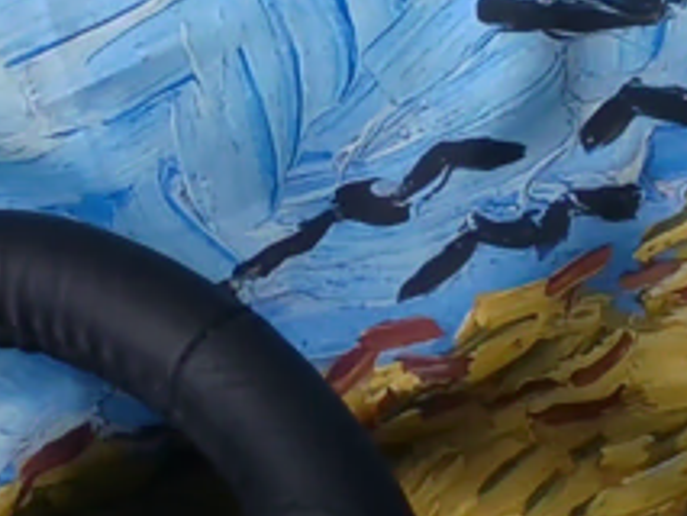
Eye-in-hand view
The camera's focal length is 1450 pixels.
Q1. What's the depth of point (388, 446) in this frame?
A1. Approx. 41.4 cm

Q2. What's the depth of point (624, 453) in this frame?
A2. Approx. 42.8 cm

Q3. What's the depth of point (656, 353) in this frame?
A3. Approx. 42.7 cm

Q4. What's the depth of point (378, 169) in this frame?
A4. Approx. 42.1 cm

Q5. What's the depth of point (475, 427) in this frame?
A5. Approx. 42.1 cm

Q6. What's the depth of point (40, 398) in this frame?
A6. Approx. 40.3 cm

